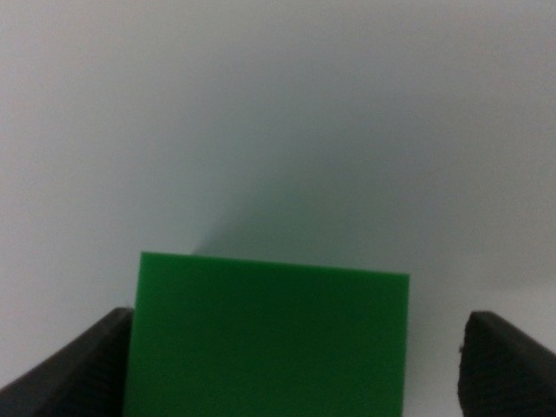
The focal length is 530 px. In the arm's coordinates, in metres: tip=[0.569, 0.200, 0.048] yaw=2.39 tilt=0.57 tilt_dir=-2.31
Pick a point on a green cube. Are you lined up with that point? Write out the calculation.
Green cube: at (273, 335)
Where the gripper would land: (299, 351)
Error right in the image ≈ -0.006 m
Error up in the image ≈ 0.004 m
Image right, in the arm's axes = (cos(yaw), sin(yaw)) = (cos(2.39), sin(2.39)) = (-0.731, 0.683)
Image up, in the arm's axes = (-sin(yaw), cos(yaw)) = (-0.683, -0.731)
Move = error right × image right + error up × image up = -0.006 × (-0.731, 0.683) + 0.004 × (-0.683, -0.731) = (0.002, -0.007) m
Target = tip + move = (0.569, 0.200) + (0.002, -0.007) = (0.571, 0.193) m
Distance to move = √(0.002² + (-0.007)²) = 0.007 m
Lined up (within 0.02 m)? 0.007 < 0.02, so yes
